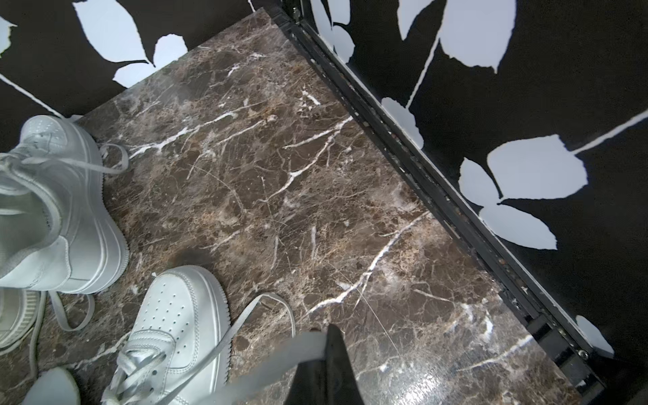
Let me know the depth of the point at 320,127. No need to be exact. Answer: 36 cm.
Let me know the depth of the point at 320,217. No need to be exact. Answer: 32 cm.
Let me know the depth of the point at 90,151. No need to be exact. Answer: 36 cm.
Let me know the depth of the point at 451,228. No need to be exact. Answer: 31 cm.
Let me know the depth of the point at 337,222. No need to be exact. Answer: 31 cm.
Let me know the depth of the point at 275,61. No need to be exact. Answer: 40 cm.
